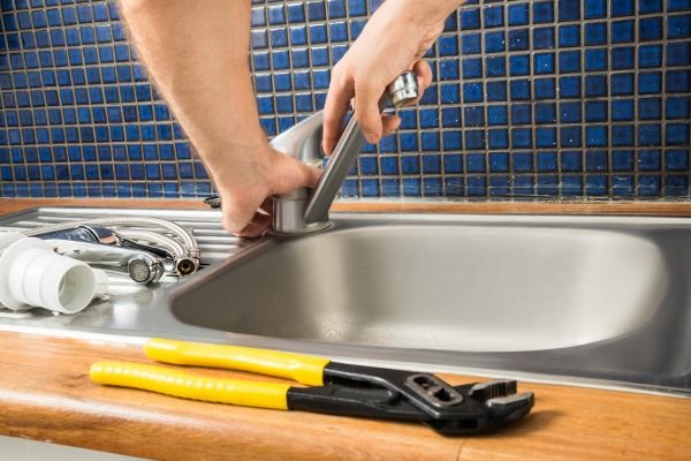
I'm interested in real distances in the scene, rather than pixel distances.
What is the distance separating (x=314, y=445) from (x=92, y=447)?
6.5 inches

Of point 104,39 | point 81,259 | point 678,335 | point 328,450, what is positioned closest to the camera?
point 328,450

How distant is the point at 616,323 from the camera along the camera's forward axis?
2.73ft

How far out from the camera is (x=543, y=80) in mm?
1014

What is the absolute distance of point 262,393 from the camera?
1.60 feet

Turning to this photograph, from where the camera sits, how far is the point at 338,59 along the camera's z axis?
44.2 inches

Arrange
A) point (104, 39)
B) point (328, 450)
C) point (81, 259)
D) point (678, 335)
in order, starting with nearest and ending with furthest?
point (328, 450) < point (678, 335) < point (81, 259) < point (104, 39)

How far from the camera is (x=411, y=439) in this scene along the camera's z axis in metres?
0.43

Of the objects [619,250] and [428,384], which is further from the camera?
[619,250]

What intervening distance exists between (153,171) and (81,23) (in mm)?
272

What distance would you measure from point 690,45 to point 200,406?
752 millimetres

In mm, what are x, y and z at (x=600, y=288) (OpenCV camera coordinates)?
(286, 65, 871)

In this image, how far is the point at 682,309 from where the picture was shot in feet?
2.07

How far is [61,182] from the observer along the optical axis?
1.38 meters

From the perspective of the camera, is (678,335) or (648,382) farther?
(678,335)

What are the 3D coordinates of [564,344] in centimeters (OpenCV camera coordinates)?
(24, 13, 86)

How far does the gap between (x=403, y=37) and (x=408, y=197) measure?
33 centimetres

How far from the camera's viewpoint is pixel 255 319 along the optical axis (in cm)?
88

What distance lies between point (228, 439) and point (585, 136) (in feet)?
2.33

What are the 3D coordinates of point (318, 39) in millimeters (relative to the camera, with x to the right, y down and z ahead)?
(-39, -277, 1128)

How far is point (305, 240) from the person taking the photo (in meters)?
0.97

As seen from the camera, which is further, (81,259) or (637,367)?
(81,259)

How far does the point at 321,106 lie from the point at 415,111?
15 centimetres
